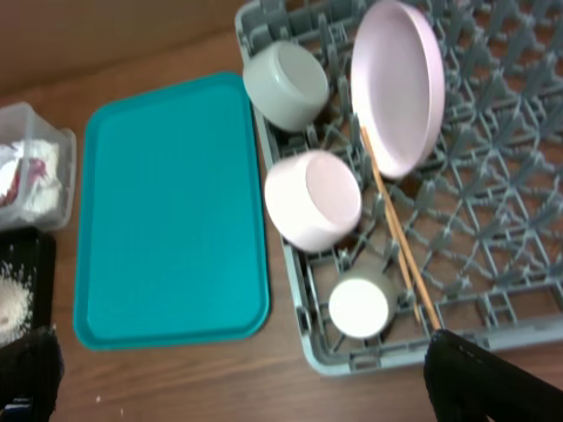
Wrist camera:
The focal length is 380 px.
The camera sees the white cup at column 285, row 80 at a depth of 44.6 cm.
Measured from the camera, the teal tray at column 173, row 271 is 55.6 cm away.
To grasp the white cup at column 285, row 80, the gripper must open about 10.4 cm.
